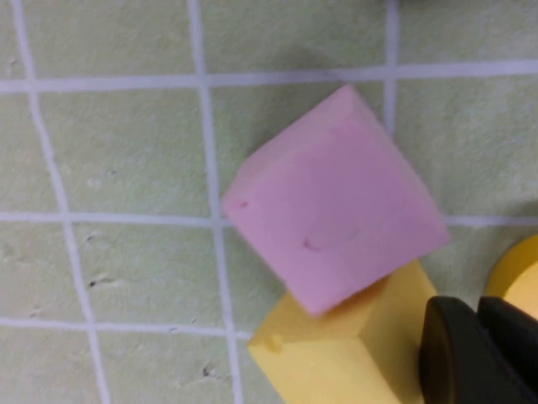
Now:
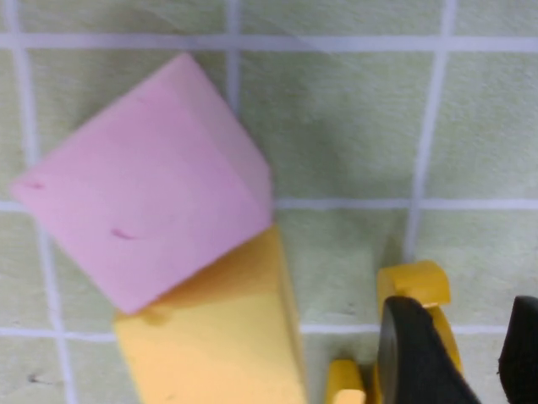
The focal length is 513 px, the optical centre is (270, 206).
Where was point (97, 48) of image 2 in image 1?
[271, 86]
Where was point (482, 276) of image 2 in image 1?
out of view
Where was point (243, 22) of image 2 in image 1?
[401, 54]
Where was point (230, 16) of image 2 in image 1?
[389, 50]
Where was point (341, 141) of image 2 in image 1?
[496, 159]
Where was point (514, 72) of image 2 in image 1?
out of view
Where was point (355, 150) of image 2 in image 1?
[511, 167]
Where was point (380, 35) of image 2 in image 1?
[537, 57]
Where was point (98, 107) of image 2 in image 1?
[269, 136]
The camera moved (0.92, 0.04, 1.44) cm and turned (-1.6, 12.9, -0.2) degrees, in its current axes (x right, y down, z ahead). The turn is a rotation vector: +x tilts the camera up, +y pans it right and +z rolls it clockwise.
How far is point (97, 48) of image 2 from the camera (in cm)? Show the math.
Same point in image 1: (271, 86)
Lens distortion: small
Without the rotation = (271, 86) rotated by (1.6, -12.9, 0.2) degrees = (154, 67)
Disparity in x = 154 - 97 = 57 px
Pixels from centre = 154 - 270 = -116 px
Depth = (focal length * move right - pixels from centre * move ahead) / disparity = (513 * 0.92 - (-116) * 1.44) / 57 = (471.96 - (-167.04)) / 57 = 639 / 57 = 11.2 cm
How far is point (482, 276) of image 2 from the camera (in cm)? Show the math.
Same point in image 1: out of view, so can't triangulate
Depth ≈ 14.4 cm
